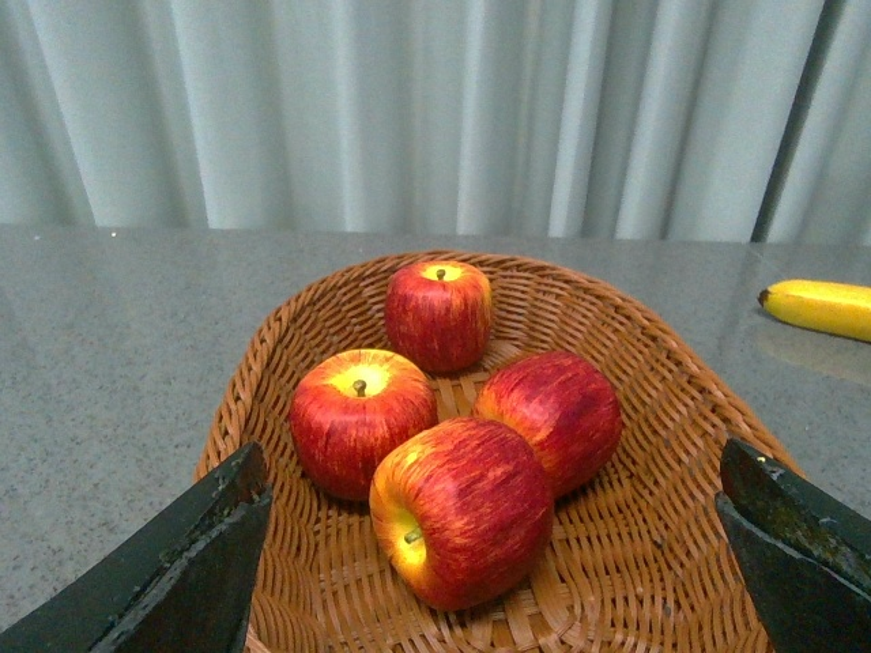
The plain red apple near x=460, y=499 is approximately 0.070 metres in width.
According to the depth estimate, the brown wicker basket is 0.235 metres from the camera.
